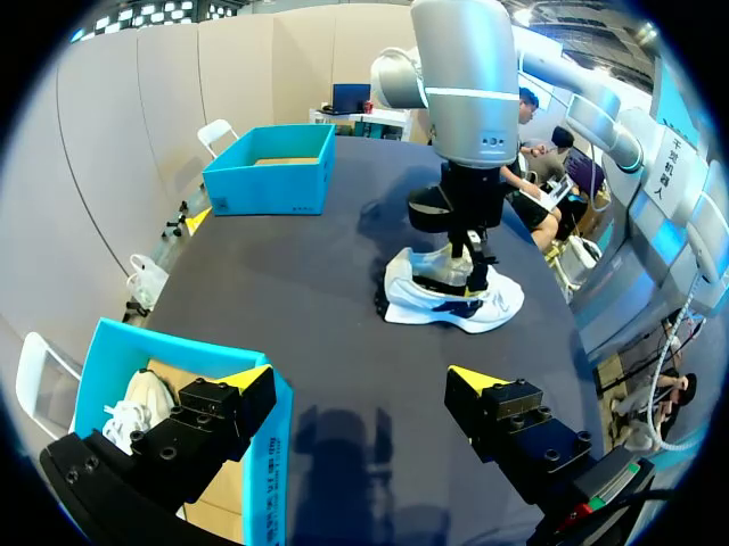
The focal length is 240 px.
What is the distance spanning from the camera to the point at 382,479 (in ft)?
0.789

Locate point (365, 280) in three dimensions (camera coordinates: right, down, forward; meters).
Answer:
(0.005, 0.003, 0.457)

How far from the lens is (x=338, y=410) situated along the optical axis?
0.304 metres

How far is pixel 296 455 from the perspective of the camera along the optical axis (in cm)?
25.3

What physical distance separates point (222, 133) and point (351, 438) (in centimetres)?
212.4

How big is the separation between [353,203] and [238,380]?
23.17 inches

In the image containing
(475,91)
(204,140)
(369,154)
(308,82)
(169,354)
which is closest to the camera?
(475,91)

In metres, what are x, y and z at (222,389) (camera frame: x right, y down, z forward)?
(-0.051, 0.041, 0.071)

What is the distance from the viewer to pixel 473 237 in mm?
263

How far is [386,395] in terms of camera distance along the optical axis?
1.060ft

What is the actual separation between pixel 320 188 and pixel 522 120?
1.532m

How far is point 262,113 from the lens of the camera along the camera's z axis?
81.59 inches

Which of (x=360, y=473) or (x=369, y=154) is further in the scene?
(x=369, y=154)

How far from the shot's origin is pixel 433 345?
0.381 meters

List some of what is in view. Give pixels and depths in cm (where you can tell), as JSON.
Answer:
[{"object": "pale shoe", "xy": [129, 412]}, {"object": "dark table", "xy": [330, 302], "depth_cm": 41.9}, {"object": "white sneaker", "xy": [456, 305], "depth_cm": 36.3}]

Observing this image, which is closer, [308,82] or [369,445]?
[369,445]

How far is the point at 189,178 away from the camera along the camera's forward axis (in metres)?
1.775

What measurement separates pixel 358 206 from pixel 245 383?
577 mm
